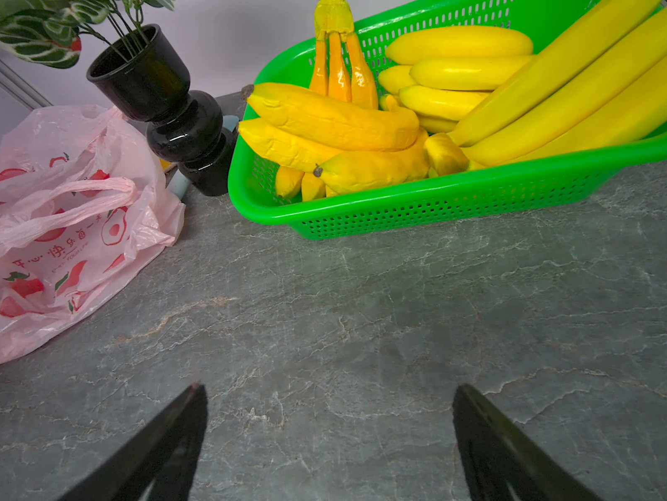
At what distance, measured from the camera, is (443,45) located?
293 millimetres

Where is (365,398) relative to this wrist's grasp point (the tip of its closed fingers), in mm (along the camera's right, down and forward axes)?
(29, 68, 146)

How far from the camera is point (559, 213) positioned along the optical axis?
0.885ft

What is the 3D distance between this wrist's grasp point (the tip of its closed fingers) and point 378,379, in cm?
16.5

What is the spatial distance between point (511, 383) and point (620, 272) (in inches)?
4.98

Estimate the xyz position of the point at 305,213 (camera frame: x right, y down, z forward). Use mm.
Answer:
(-23, -28, 230)

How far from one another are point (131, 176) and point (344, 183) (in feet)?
1.40

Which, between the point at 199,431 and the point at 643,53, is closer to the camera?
the point at 199,431

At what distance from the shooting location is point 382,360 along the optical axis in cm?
25.3

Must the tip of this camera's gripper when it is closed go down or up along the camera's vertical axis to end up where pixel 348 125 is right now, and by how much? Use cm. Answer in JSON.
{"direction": "up", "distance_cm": 14.5}

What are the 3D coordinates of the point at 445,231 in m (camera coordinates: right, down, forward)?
(0.116, -0.019, 0.293)

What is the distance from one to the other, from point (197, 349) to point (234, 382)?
0.06m

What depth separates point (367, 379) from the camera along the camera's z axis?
0.814 feet

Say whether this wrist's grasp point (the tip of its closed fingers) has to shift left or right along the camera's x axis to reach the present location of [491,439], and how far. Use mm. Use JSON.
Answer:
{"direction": "right", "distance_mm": 43}

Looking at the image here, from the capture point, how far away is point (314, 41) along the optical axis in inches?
14.25

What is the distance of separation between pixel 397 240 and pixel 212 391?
0.24m

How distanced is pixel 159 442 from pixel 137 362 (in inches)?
12.63

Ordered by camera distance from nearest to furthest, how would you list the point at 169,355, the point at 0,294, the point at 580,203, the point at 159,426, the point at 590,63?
the point at 159,426
the point at 590,63
the point at 580,203
the point at 169,355
the point at 0,294

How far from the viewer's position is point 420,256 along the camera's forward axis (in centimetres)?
28.7

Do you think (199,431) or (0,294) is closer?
(199,431)

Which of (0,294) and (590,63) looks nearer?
(590,63)

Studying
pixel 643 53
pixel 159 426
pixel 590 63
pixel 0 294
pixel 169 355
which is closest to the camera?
pixel 159 426

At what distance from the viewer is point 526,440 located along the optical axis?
7.2 centimetres

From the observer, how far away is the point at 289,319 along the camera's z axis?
0.29 meters

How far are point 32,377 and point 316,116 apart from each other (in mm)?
471

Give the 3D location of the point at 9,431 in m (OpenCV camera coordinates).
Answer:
(-0.383, 0.198, 0.327)

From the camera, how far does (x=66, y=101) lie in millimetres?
644
